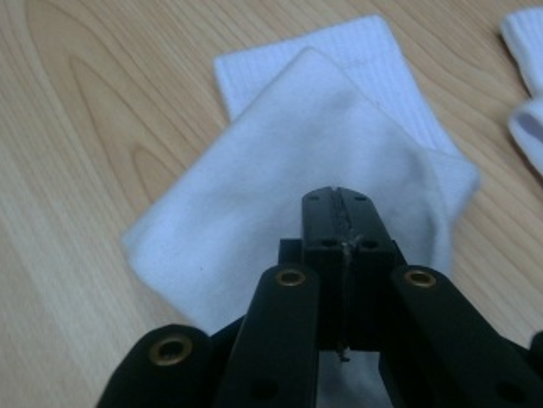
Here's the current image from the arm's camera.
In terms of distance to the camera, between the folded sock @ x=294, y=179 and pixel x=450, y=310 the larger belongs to the folded sock @ x=294, y=179.
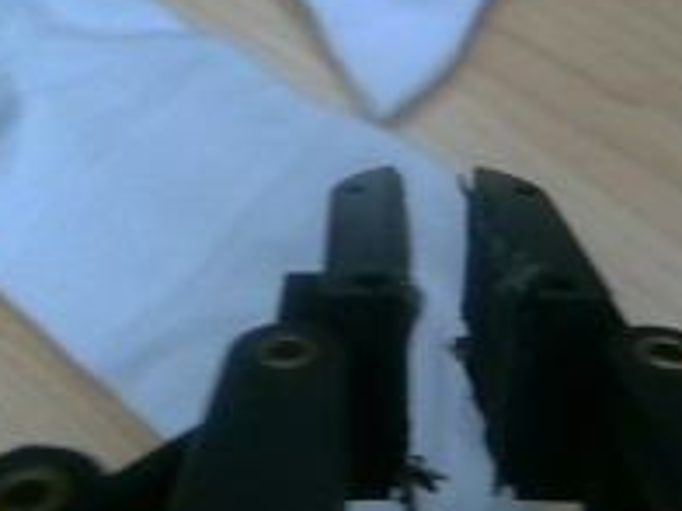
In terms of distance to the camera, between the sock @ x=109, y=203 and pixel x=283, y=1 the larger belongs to pixel x=283, y=1.
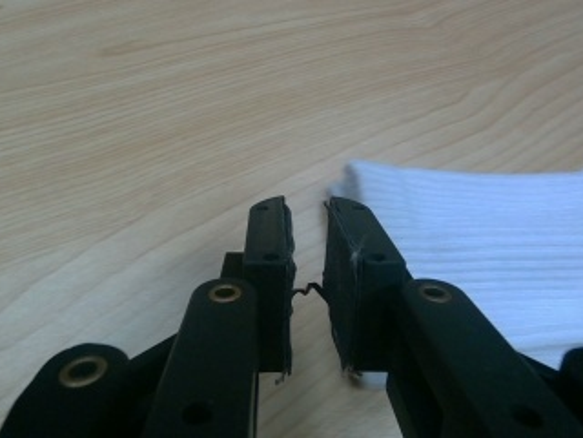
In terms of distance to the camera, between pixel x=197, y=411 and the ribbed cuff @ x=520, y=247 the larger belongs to the ribbed cuff @ x=520, y=247.
